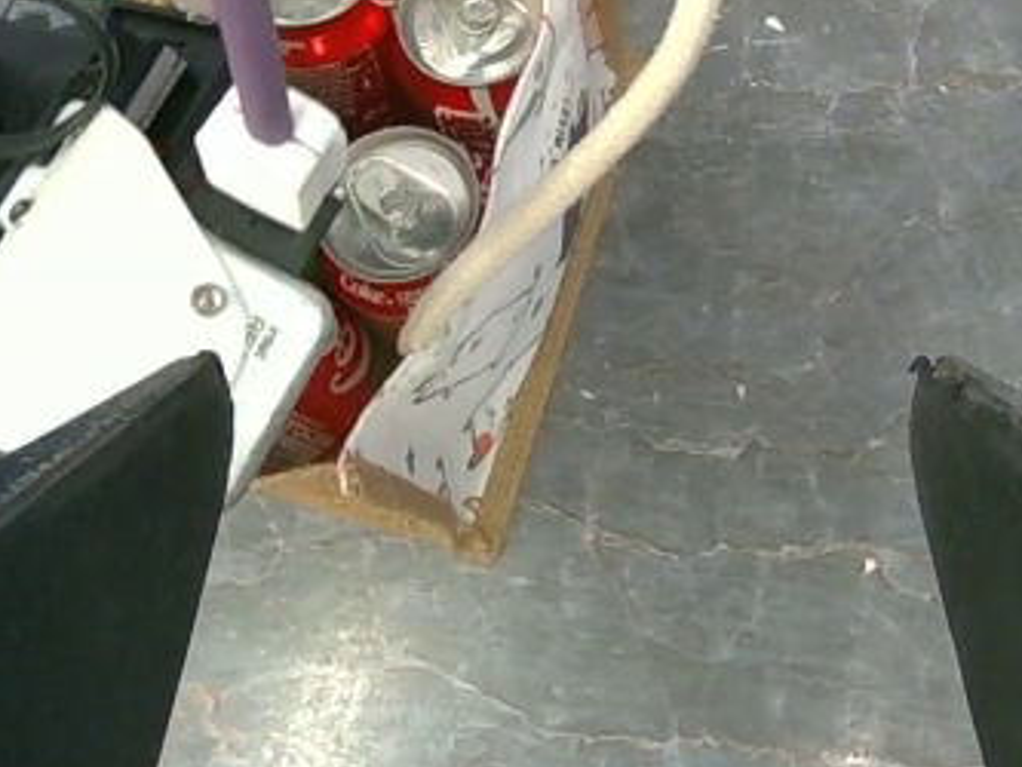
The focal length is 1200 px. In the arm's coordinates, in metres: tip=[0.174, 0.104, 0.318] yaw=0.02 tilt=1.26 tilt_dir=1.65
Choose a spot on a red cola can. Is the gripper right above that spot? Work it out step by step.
Red cola can: pixel (468, 29)
Going straight down, the gripper lands at: (709, 611)
Offset right in the picture ≈ -0.066 m
Offset up in the picture ≈ 0.176 m
Picture right, in the arm's axes = (cos(yaw), sin(yaw)) = (cos(0.02), sin(0.02)) = (1.000, 0.020)
Picture up, in the arm's axes = (-sin(yaw), cos(yaw)) = (-0.020, 1.000)
Move = offset right × picture right + offset up × picture up = -0.066 × (1.000, 0.020) + 0.176 × (-0.020, 1.000) = (-0.070, 0.175) m
Goal = tip + move = (0.174, 0.104) + (-0.070, 0.175) = (0.104, 0.279) m
Distance to move = √((-0.070)² + 0.175²) = 0.188 m
Lined up (within 0.02 m)? 0.188 ≥ 0.02, so no
